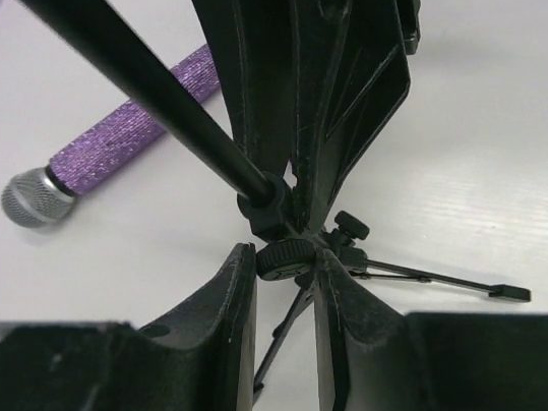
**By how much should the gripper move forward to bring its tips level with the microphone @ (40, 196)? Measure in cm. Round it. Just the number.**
14

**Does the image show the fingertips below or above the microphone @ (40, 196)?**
below

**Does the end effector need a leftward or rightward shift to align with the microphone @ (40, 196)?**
left

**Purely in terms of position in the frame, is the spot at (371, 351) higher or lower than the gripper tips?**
lower

